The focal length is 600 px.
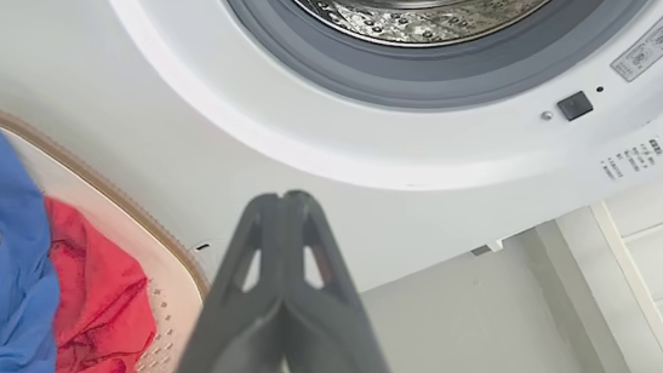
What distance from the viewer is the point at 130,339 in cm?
50.3

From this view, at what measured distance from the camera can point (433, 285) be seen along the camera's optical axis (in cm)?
123.2

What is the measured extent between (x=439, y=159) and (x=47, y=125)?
36.6 centimetres

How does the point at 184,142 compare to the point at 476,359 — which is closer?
the point at 184,142

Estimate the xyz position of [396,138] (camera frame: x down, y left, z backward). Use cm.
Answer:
(-4.4, -5.9, -54.2)

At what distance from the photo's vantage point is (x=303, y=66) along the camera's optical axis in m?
0.499

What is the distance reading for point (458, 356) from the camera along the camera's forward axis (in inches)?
46.61

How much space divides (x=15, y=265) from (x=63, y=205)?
0.065m

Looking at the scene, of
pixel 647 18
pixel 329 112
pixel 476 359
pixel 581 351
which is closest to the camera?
pixel 647 18

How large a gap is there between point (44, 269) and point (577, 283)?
67.90 inches

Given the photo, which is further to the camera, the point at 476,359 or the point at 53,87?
the point at 476,359

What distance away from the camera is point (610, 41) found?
45.8 centimetres

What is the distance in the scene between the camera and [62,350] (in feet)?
1.629

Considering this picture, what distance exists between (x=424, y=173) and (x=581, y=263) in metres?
1.615

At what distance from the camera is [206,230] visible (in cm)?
63.2

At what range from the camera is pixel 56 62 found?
496 mm

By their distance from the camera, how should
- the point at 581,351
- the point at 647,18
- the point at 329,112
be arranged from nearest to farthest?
the point at 647,18 < the point at 329,112 < the point at 581,351

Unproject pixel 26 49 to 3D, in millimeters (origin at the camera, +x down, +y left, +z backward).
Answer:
(-116, 258, -490)

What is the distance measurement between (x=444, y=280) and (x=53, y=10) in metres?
0.995

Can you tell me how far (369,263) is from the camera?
2.107ft

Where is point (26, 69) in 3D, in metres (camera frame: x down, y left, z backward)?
(-0.102, 0.266, -0.505)

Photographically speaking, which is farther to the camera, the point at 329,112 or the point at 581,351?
the point at 581,351

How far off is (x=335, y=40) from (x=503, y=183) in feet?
0.651
